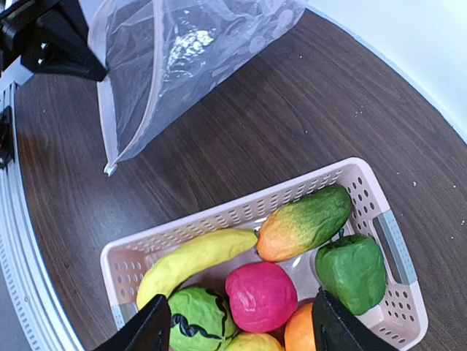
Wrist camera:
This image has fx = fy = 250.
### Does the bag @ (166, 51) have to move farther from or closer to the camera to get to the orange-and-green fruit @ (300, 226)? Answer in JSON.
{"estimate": "farther"}

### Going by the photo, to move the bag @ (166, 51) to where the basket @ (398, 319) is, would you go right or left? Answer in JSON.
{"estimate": "right"}

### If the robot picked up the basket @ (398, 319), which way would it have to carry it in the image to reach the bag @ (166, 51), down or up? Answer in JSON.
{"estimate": "up"}

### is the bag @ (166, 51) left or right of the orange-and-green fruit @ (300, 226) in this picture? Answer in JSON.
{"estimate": "left"}

